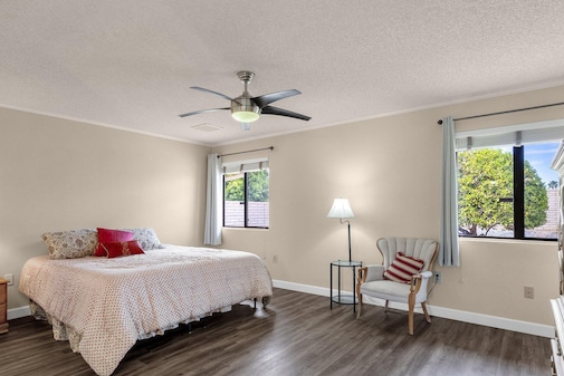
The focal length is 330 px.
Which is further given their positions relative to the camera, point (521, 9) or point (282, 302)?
point (282, 302)

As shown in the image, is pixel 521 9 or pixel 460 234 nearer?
pixel 521 9

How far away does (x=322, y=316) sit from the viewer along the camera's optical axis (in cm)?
392

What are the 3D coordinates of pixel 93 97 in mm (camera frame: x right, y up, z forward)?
(-2148, 1021, 3755)

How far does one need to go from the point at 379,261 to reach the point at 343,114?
2.03 meters

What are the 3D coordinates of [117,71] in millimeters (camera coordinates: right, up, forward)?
(-1528, 1072, 3092)

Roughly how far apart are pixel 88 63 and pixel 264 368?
118 inches

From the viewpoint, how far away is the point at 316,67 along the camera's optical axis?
3.08 meters

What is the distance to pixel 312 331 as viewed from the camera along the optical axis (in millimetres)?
3418

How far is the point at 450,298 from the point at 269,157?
10.9ft

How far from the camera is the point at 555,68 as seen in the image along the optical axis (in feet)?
10.5

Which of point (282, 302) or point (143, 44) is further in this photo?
point (282, 302)

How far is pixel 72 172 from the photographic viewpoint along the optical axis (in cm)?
446

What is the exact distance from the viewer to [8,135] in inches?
155

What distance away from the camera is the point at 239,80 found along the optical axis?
332 centimetres

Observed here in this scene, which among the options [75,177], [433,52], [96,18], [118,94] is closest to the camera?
[96,18]

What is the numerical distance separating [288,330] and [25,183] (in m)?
3.67

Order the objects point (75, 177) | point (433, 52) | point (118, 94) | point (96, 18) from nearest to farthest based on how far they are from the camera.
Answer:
point (96, 18), point (433, 52), point (118, 94), point (75, 177)

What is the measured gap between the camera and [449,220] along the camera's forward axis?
12.5ft

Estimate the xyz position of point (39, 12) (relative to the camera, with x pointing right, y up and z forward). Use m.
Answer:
(-1.58, 1.14, 2.17)

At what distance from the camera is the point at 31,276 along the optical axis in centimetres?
359

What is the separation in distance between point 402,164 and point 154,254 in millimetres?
3330

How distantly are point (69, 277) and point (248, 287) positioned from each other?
6.09 feet
